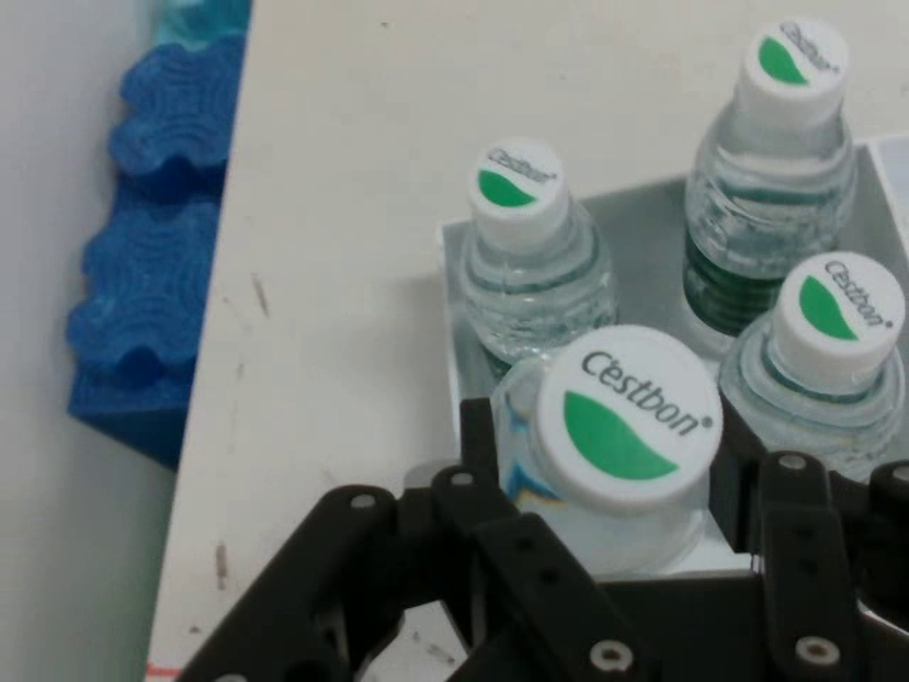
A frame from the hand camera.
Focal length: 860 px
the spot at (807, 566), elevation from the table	0.301 meters
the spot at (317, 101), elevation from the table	0.000 meters
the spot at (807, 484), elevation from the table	0.276 meters
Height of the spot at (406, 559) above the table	0.280 meters
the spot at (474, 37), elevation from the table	0.000 meters
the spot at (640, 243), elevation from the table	0.035 meters
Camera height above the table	0.418 meters
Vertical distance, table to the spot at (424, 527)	0.280 meters
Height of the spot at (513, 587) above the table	0.311 meters
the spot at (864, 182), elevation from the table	0.064 meters
